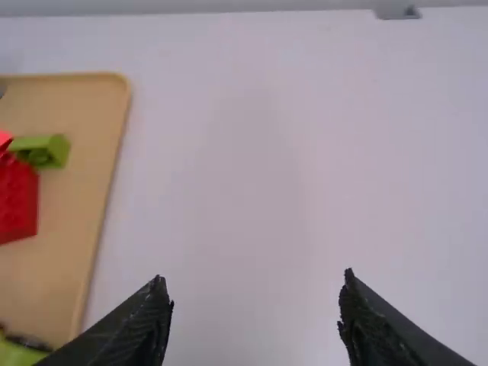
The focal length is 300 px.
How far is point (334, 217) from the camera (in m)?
0.25
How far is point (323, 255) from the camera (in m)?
0.23
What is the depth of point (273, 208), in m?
0.25
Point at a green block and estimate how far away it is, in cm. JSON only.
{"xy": [44, 152], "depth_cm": 26.5}
